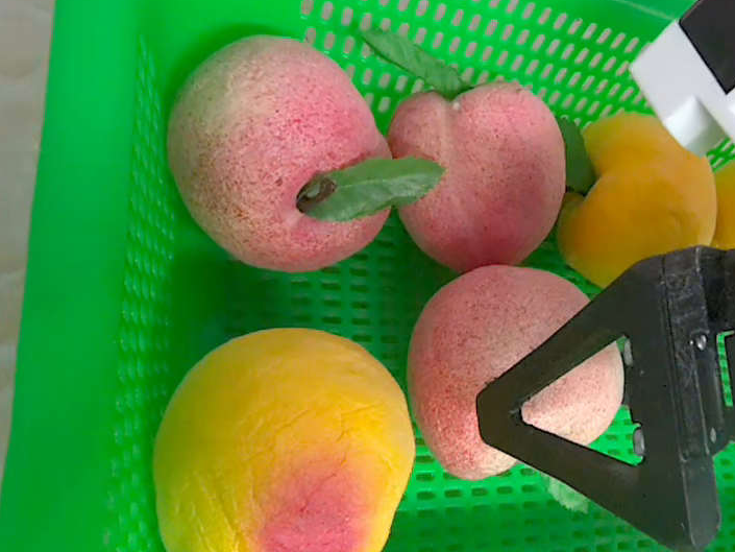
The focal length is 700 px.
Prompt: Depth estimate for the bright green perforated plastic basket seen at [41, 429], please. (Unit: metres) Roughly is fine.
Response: The bright green perforated plastic basket seen at [41, 429] sits 0.16 m from the camera.

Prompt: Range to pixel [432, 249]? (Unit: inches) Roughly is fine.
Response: In this image, the depth of pixel [432, 249] is roughly 11 in.

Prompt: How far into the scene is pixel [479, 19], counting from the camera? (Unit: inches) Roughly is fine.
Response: The camera sees pixel [479, 19] at a depth of 11 in.

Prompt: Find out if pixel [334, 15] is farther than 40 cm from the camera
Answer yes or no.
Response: no

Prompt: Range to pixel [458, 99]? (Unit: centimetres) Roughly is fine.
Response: Pixel [458, 99] sits 26 cm from the camera.

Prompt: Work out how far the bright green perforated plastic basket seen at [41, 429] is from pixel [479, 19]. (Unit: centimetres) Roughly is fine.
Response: Straight-line distance, the bright green perforated plastic basket seen at [41, 429] to pixel [479, 19]: 20 cm.

